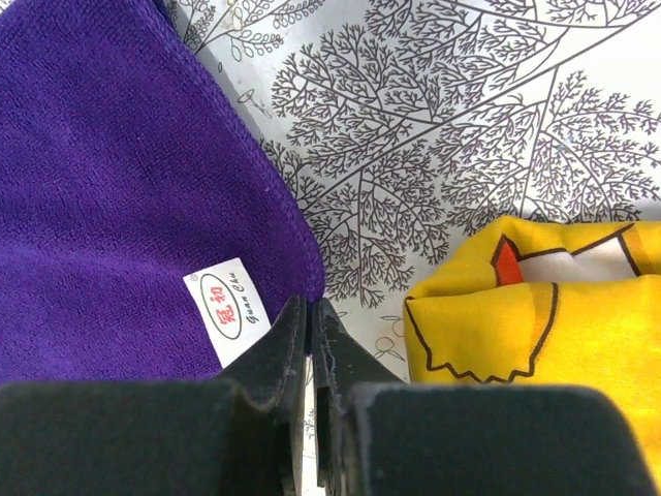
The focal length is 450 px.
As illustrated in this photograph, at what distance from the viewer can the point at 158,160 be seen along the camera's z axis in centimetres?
14.8

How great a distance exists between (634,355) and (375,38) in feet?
0.35

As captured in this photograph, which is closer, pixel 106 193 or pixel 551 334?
pixel 551 334

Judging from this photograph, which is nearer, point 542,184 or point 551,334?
point 551,334

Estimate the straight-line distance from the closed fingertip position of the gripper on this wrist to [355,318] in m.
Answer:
0.02

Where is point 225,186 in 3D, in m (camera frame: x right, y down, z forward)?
(-0.035, -0.020, 0.148)

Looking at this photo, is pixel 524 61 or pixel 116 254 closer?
pixel 524 61

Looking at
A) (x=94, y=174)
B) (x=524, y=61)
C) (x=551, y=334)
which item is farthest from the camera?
(x=94, y=174)

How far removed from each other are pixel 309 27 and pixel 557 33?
69 millimetres

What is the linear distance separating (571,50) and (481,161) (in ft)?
0.12

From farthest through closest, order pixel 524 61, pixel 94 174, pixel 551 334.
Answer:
pixel 94 174 → pixel 524 61 → pixel 551 334

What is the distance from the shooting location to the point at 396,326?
157mm

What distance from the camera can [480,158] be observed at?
0.14 meters

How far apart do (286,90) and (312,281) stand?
6.2 cm

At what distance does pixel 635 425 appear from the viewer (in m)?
0.11

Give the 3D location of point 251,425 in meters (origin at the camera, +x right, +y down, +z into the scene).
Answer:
(-0.007, 0.017, 0.042)

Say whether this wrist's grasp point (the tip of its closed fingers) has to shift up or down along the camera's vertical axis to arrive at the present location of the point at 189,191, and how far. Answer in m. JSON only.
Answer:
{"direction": "up", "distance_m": 0.038}

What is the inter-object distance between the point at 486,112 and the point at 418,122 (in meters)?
0.02

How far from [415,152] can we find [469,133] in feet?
0.05

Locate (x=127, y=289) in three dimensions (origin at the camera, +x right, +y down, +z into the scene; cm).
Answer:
(-7.5, 1.6, 16.3)

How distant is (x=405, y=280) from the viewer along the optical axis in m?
0.15

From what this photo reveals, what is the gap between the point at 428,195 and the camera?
143 millimetres

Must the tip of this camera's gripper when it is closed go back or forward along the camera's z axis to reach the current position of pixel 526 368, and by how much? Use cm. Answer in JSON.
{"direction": "back", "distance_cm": 4.2}

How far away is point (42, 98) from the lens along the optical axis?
0.474 feet

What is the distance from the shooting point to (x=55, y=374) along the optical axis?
0.587 ft

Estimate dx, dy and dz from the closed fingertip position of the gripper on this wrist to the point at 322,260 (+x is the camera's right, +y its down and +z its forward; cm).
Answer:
(0.4, -1.5, 0.5)

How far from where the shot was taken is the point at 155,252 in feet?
0.51
